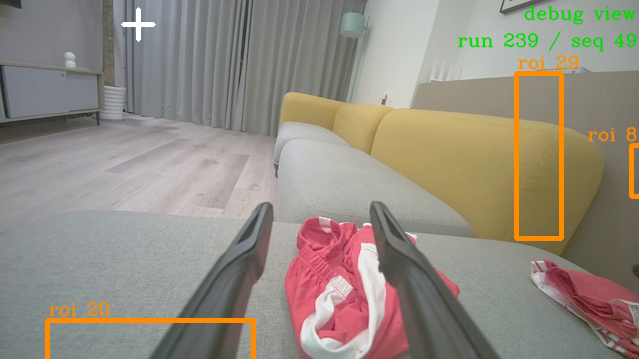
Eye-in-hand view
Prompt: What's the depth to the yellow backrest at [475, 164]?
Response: around 83.0 cm

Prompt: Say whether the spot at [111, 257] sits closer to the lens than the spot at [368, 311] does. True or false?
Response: false

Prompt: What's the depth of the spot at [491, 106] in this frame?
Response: around 118.0 cm

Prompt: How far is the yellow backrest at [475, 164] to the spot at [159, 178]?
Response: around 159.0 cm

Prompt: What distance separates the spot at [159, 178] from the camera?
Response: around 141.9 cm

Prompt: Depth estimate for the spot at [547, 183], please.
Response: around 65.8 cm

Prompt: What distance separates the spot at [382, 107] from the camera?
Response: around 177.9 cm

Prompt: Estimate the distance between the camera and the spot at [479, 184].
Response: around 79.7 cm

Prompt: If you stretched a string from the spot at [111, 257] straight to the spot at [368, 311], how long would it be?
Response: around 29.4 cm

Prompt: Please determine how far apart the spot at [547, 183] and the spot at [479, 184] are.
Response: around 17.5 cm

